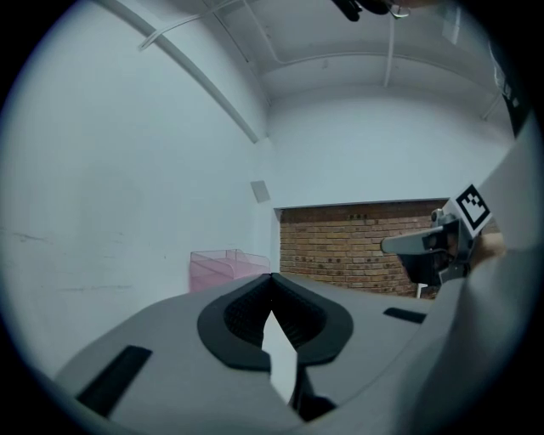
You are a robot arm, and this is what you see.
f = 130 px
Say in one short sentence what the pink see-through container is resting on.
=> The pink container is on the grey table.
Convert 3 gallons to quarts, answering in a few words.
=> 12 quarts
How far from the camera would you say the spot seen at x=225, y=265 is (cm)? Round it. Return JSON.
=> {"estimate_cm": 39}
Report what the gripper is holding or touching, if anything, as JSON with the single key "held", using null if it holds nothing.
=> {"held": null}
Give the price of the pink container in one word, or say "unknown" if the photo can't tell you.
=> Unknown
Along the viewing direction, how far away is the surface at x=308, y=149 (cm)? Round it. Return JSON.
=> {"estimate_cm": 115}
